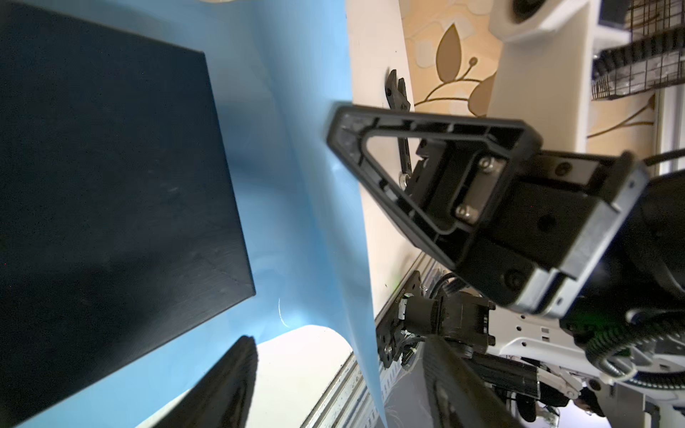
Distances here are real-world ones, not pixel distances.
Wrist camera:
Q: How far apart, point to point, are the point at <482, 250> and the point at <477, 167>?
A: About 3.8 centimetres.
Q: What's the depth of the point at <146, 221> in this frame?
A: Approximately 10.4 centimetres.
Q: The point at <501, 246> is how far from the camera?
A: Close to 10.8 centimetres.
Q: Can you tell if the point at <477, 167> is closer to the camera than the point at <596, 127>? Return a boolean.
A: True
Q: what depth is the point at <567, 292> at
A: It's roughly 9.8 centimetres from the lens.
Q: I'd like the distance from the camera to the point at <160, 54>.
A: About 11.2 centimetres.
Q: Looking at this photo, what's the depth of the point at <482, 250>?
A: I'd estimate 11.3 centimetres.
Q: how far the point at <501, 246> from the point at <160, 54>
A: It comes to 18.0 centimetres.
